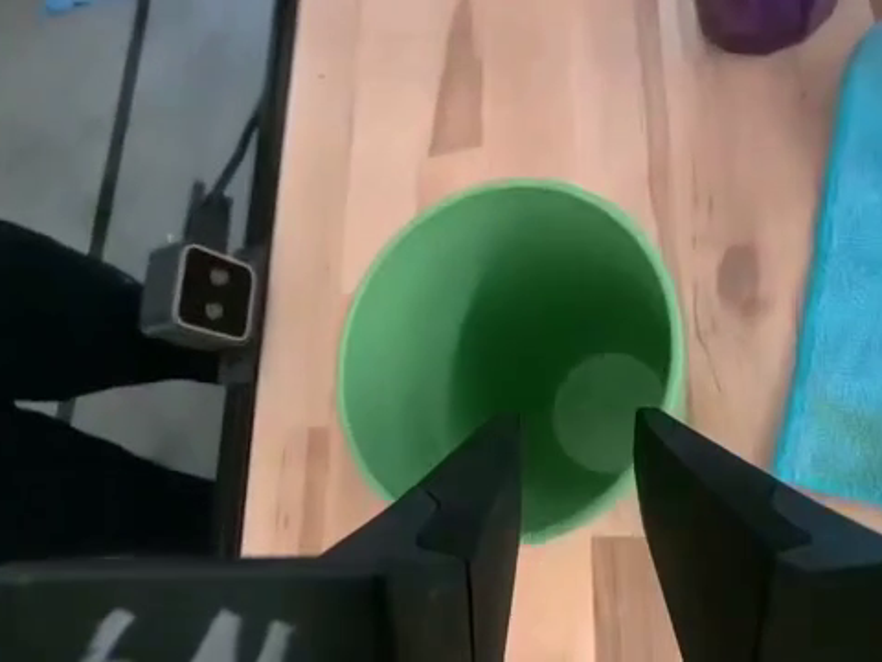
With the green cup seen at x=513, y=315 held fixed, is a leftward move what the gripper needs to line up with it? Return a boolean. true
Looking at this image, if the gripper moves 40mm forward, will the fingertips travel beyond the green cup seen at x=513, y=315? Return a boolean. false
